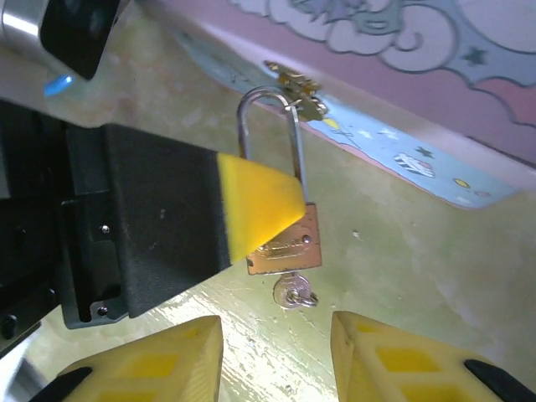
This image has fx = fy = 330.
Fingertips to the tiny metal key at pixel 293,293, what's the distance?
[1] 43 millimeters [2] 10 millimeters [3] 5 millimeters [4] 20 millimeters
1
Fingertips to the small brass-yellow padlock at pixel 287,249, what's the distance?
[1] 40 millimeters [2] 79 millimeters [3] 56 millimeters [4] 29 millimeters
1
